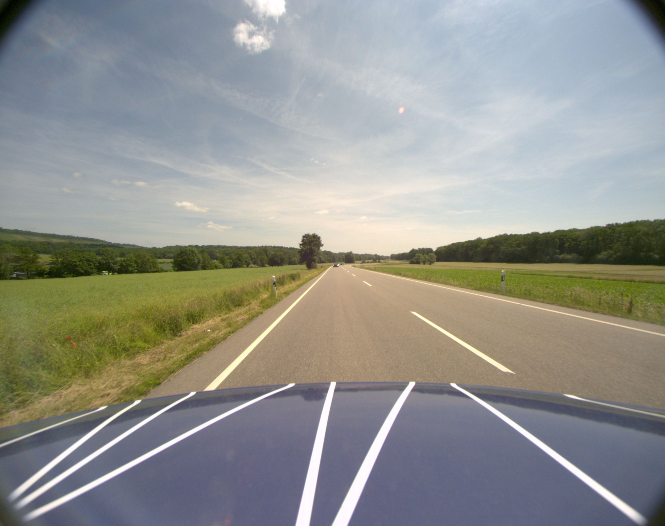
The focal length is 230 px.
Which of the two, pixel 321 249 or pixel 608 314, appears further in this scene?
pixel 321 249

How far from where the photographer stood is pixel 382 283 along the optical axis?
17.5 meters

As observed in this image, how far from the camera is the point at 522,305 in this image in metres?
8.15

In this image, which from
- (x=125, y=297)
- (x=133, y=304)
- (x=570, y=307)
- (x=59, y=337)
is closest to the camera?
(x=59, y=337)

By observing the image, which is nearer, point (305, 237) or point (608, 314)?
point (608, 314)

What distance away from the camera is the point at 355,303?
9543 mm

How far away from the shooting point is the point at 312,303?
957 cm

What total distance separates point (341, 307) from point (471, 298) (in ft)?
18.6

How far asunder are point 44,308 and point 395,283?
58.1 ft

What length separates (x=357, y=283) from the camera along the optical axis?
17878mm

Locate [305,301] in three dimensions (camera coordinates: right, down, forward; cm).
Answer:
(-122, 156, 1016)

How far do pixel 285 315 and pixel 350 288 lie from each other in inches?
310

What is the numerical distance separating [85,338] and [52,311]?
14.9 feet

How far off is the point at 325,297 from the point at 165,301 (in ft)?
22.1

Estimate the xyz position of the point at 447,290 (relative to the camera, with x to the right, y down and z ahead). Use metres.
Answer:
(6.10, 1.36, 12.58)

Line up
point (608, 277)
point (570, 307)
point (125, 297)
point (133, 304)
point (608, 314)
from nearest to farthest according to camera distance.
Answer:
point (608, 314)
point (570, 307)
point (133, 304)
point (125, 297)
point (608, 277)

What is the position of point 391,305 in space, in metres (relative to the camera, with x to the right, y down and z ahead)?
(2.19, 1.51, 8.92)

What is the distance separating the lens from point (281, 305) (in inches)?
369

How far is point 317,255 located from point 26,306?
53496 mm

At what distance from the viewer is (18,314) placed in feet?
25.1

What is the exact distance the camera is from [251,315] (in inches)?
296

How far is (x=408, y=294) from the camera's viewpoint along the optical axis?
1176cm

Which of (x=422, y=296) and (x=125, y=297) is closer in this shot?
(x=422, y=296)
